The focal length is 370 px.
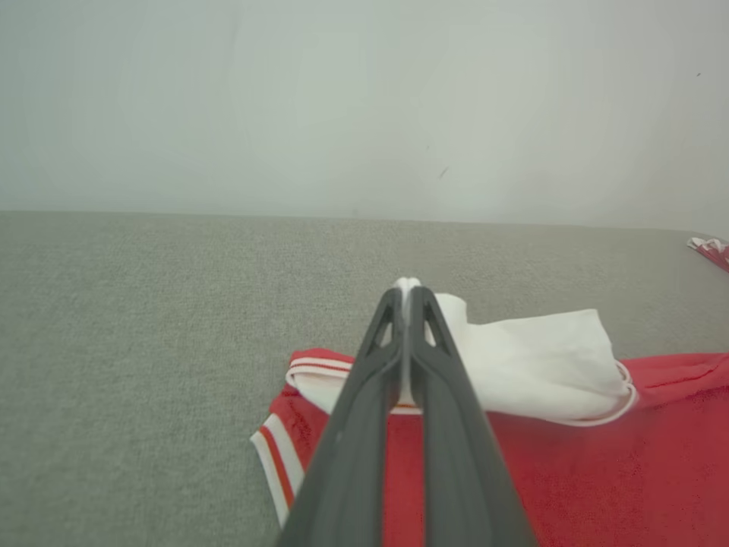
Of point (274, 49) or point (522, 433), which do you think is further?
point (274, 49)

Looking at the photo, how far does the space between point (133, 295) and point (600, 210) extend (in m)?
0.71

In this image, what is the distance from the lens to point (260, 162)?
19.15 inches

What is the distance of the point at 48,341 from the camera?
0.668 feet

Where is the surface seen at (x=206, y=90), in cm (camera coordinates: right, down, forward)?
(-17.2, -20.3, 42.8)

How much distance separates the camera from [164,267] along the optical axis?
265mm

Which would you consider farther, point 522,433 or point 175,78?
point 175,78

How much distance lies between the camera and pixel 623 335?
0.27 m

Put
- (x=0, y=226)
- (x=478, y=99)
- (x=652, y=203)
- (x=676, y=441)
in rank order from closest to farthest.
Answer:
(x=676, y=441) → (x=0, y=226) → (x=478, y=99) → (x=652, y=203)

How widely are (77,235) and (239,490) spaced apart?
0.25 m

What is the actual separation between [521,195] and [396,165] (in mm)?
224

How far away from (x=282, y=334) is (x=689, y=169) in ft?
2.58

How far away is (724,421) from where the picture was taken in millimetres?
208

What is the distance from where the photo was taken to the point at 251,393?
18.9 centimetres

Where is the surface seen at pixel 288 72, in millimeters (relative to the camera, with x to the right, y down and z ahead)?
(-84, -228, 433)

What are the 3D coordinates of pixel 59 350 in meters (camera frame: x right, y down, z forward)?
(-0.158, 0.040, 0.199)

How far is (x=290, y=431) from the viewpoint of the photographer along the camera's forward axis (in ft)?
0.56

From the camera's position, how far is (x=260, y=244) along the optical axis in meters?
0.31

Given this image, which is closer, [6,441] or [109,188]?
[6,441]

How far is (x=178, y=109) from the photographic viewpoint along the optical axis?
1.422 feet

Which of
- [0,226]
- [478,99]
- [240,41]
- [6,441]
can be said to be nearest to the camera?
[6,441]

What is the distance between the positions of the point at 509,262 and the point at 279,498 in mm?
277

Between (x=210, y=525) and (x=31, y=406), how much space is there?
10.4 cm
